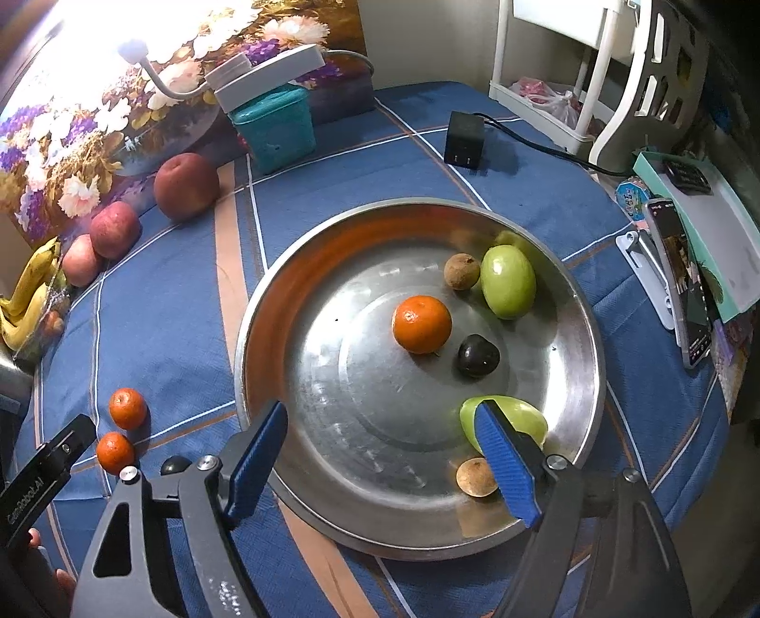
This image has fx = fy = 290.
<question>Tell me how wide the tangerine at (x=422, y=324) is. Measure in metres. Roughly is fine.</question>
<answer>Approx. 0.04 m.</answer>
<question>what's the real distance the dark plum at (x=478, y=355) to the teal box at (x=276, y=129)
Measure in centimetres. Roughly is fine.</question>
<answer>Approx. 29 cm.</answer>
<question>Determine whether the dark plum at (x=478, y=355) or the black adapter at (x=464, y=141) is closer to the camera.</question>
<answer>The dark plum.</answer>
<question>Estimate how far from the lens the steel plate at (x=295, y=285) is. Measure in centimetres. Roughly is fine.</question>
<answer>Approx. 20 cm.</answer>
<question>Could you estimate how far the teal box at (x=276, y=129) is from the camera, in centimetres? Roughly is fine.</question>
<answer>Approx. 24 cm.</answer>
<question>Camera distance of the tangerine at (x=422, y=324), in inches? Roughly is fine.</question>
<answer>Approx. 7 in.</answer>
